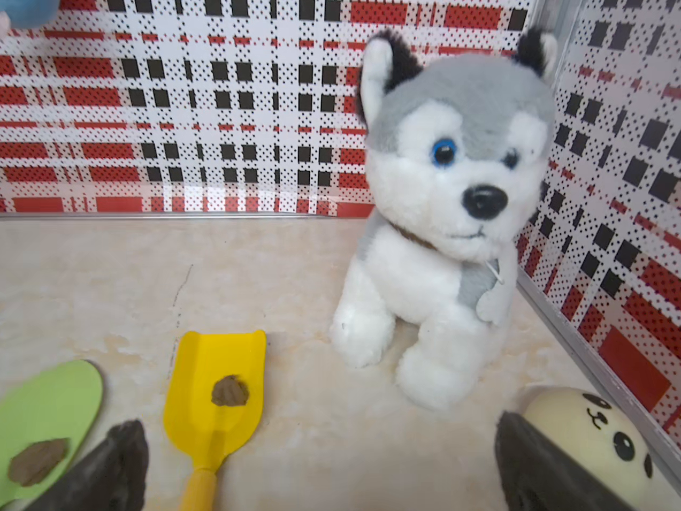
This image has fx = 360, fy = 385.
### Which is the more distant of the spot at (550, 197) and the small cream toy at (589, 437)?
the spot at (550, 197)

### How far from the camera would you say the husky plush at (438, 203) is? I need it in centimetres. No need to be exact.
20 centimeters

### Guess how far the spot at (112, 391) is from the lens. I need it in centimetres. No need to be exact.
27 centimeters

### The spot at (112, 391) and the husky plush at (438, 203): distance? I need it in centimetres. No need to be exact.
27 centimeters

